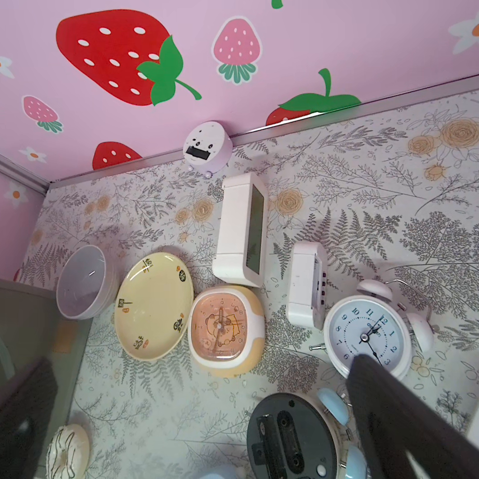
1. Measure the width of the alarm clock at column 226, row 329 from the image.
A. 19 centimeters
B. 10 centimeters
B
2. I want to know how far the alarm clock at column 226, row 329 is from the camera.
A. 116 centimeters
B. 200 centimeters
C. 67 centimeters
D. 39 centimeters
D
